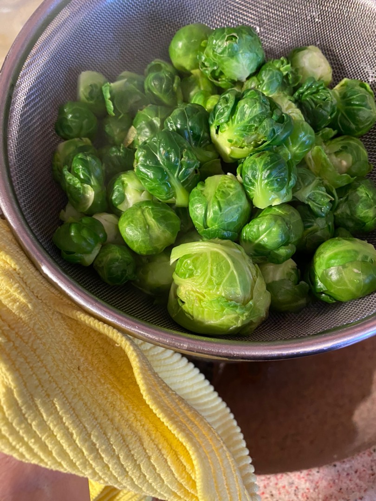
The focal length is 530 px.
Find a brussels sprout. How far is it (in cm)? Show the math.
Pixel: (217, 289)
Endpoints: (171, 253), (259, 322)
Span in pixels = √((259 − 171)² + (322 − 253)²) = 112 px
True span ≈ 4.7 cm
Distance from the camera = focal length × true span / span in pixels = 530 × 4.7 / 112 = 22.2 cm
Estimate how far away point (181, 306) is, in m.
0.23
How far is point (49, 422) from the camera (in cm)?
19.1
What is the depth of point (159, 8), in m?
0.28
